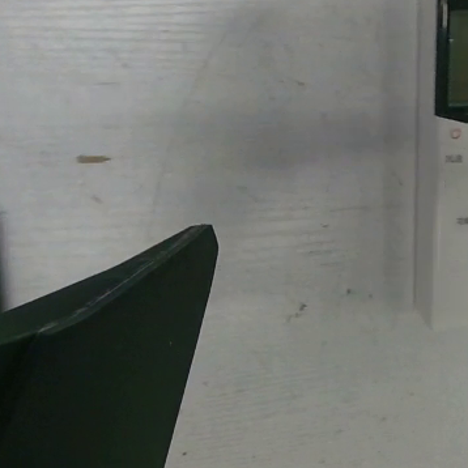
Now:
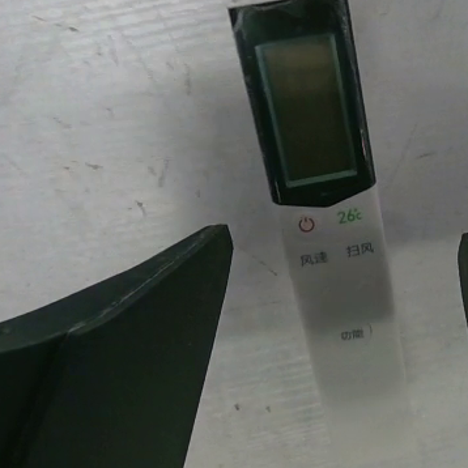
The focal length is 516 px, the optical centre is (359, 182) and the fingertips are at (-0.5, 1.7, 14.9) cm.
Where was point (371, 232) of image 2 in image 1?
out of view
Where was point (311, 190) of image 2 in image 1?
[462, 110]
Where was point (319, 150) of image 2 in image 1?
out of view
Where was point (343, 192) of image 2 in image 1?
out of view
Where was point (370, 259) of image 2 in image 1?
out of view
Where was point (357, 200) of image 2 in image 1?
out of view
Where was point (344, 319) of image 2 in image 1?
[462, 208]
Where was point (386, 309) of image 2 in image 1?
out of view
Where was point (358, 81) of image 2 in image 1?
out of view
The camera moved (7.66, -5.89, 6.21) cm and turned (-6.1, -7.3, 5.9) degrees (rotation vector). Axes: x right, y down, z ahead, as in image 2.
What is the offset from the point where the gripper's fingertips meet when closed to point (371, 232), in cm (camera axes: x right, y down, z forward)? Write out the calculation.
Match in image 1: out of view, so can't triangulate
Estimated depth ≈ 14.3 cm
Right of the camera = (x - centre x) * depth / focal length = (371 - 359) * 14.3 / 516 = 0.3 cm
Down from the camera = (y - centre y) * depth / focal length = (232 - 182) * 14.3 / 516 = 1.4 cm
From the fingertips = (right, down, depth) - fingertips = (0.3, 1.4, 14.3) - (-0.5, 1.7, 14.9) = (0.8, -0.3, -0.6) cm
Between the fingers? yes
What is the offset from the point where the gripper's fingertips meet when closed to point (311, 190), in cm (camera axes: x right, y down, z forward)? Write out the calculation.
Match in image 1: (462, 110)
Lens distortion: small
Corrected for the turn = (462, 110) rotated by (6.1, 7.3, -5.9) degrees = (524, 35)
Parallax in x = 524 - 311 = 213 px
Pixels from centre = 524 - 359 = 165 px
Depth = (focal length * move right - pixels from centre * move ahead) / parallax = (516 * 7.66 - 165 * 6.21) / 213 = (3952.56 - 1024.65) / 213 = 2927.91 / 213 = 13.7 cm
Right of the camera = (x - centre x) * depth / focal length = (311 - 359) * 13.7 / 516 = -1.3 cm
Down from the camera = (y - centre y) * depth / focal length = (190 - 182) * 13.7 / 516 = 0.2 cm
From the fingertips = (right, down, depth) - fingertips = (-1.3, 0.2, 13.7) - (-0.5, 1.7, 14.9) = (-0.8, -1.5, -1.2) cm
Between the fingers? no
